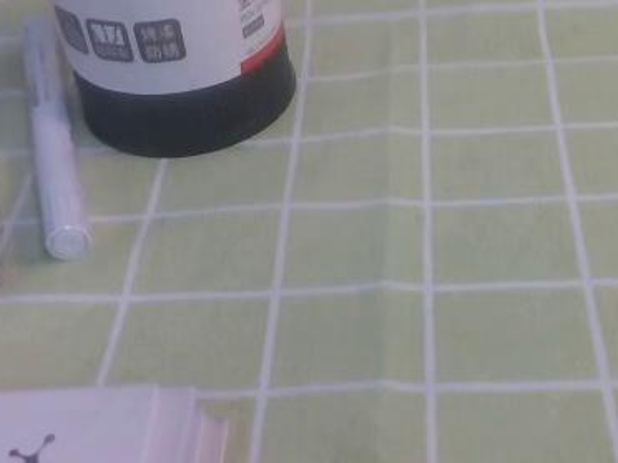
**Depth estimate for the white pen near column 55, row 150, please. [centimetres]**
Relative to the camera, the white pen near column 55, row 150 sits at a depth of 36.1 cm.

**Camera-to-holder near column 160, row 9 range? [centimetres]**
Seen from the camera, the holder near column 160, row 9 lies at a depth of 33.2 cm.

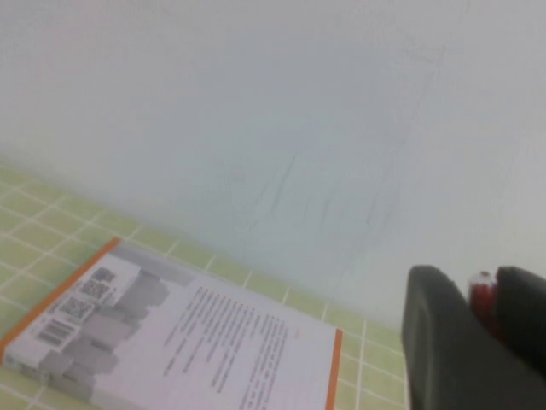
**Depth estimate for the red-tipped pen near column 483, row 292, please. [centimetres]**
Relative to the camera, the red-tipped pen near column 483, row 292 sits at a depth of 10.7 cm.

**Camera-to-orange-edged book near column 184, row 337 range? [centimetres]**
Seen from the camera, the orange-edged book near column 184, row 337 lies at a depth of 45.6 cm.

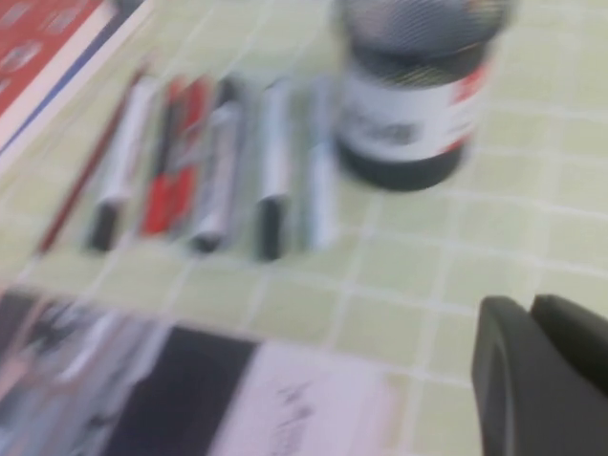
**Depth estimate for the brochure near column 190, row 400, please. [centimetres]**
Relative to the camera, the brochure near column 190, row 400 sits at a depth of 27.1 cm.

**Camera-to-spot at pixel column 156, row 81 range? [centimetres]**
Seen from the camera, the spot at pixel column 156, row 81 lies at a depth of 44.5 cm.

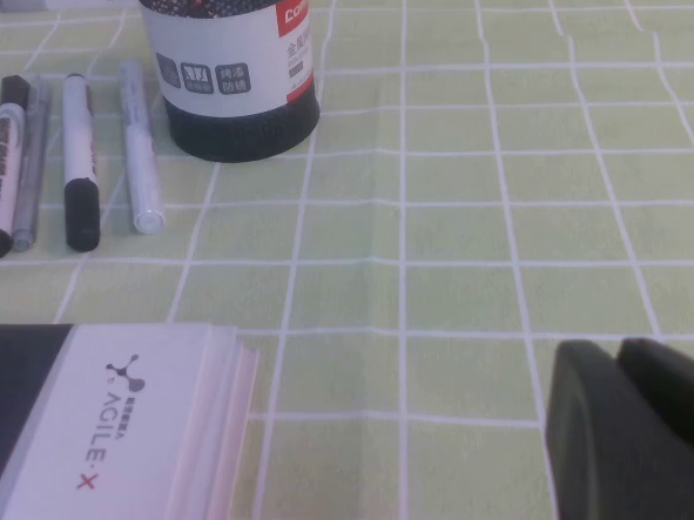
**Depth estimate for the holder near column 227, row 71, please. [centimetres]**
Relative to the camera, the holder near column 227, row 71 sits at a depth of 33.0 cm.

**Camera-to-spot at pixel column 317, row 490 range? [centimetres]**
Seen from the camera, the spot at pixel column 317, row 490 lies at a depth of 23.2 cm.

